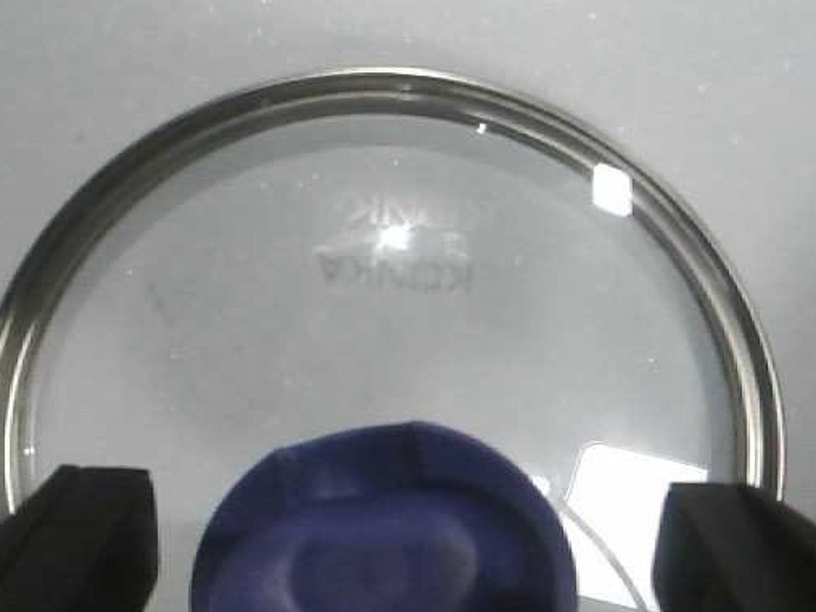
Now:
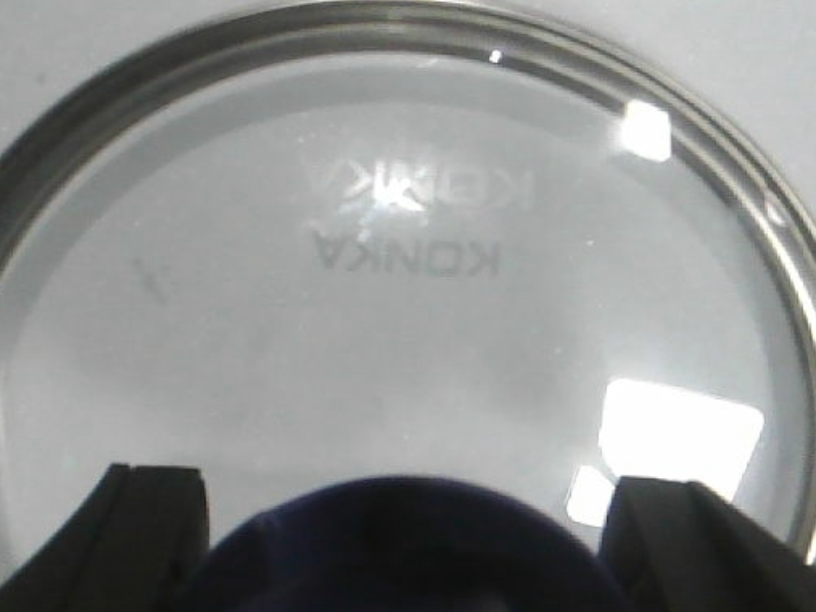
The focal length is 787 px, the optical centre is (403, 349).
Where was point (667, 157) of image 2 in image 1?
[610, 201]
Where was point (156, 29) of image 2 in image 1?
[182, 95]
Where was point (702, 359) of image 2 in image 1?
[644, 371]
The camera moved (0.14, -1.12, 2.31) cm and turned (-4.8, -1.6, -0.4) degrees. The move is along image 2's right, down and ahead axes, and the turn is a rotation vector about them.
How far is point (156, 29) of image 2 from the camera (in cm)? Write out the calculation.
Match in image 1: (182, 95)
Lens distortion: small
With the camera's turn undone = (182, 95) rotated by (4.8, 1.6, 0.4) degrees = (201, 21)
Shift in x = 201 - 156 = 45 px
Pixels from centre = 201 - 403 = -202 px
Depth = (focal length * move right - pixels from centre * move ahead) / shift = (787 * 0.14 - (-202) * 2.31) / 45 = (110.18 - (-466.62)) / 45 = 576.8 / 45 = 12.8 cm
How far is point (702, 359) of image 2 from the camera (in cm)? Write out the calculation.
Match in image 1: (644, 371)
Lens distortion: small
With the camera's turn undone = (644, 371) rotated by (4.8, 1.6, 0.4) degrees = (669, 307)
Shift in y = 307 - 359 = -52 px
Pixels from centre = 307 - 349 = -42 px
Depth = (focal length * move down - pixels from centre * move ahead) / shift = (787 * (-1.12) - (-42) * 2.31) / (-52) = (-881.44 - (-97.02)) / (-52) = -784.42 / (-52) = 15.1 cm
